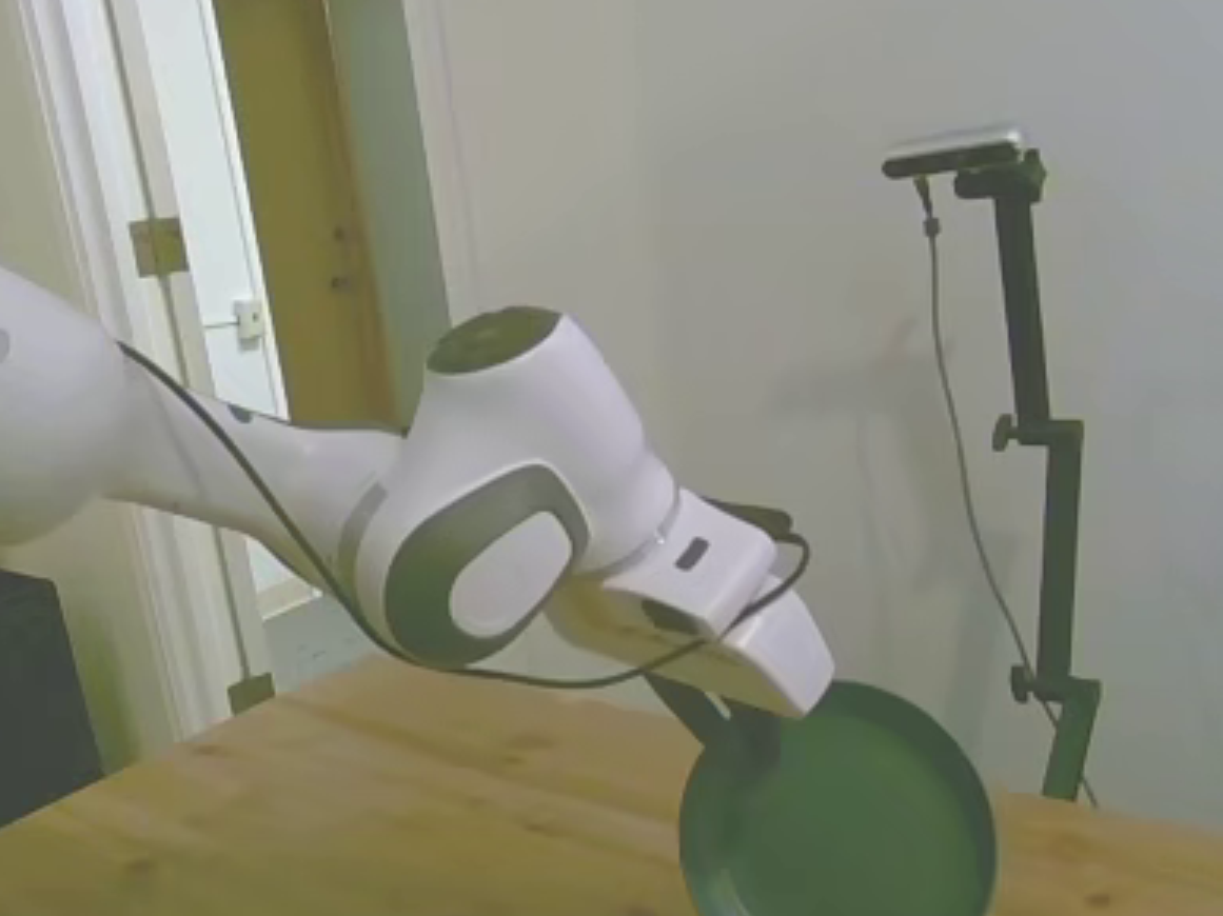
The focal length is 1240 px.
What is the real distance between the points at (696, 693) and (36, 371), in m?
0.475
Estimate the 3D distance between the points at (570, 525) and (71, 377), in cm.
24.0
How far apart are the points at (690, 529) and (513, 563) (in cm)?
11.8
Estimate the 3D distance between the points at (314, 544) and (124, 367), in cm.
16.5
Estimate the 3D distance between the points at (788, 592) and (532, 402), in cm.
17.5
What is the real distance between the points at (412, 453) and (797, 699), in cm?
24.2
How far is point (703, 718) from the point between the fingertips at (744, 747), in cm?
3.2
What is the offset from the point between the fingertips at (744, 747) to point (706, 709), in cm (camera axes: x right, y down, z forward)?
-2.4, -2.4, 0.4
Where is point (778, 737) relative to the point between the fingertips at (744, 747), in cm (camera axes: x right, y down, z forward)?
1.6, -1.2, -3.4
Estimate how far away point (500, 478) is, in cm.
58.3
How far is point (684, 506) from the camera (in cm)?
66.6
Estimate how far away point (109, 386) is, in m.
0.477
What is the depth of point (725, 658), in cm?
67.3
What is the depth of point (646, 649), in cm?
73.1
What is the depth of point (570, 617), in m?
0.771
